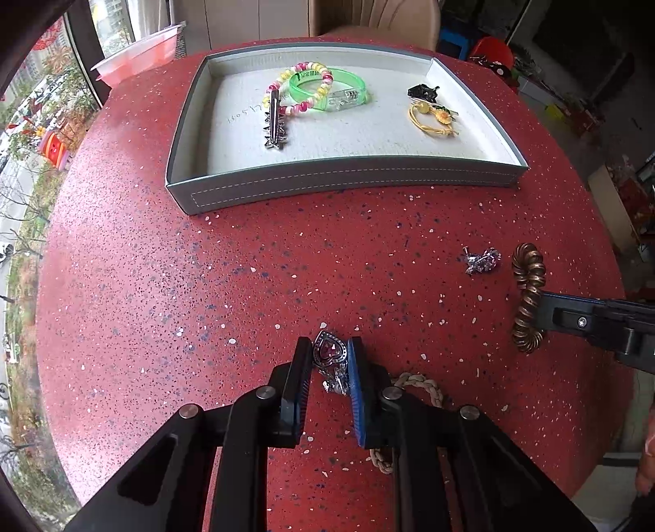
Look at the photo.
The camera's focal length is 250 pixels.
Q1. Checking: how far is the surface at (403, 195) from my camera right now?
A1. I'd estimate 171 millimeters.

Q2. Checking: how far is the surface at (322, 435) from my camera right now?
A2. I'd estimate 119 millimeters.

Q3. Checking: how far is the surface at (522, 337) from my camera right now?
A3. I'd estimate 101 millimeters.

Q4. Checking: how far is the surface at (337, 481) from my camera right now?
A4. I'd estimate 111 millimeters.

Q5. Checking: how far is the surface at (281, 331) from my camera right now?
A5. I'd estimate 134 millimeters.

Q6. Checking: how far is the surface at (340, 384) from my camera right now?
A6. I'd estimate 124 millimeters.

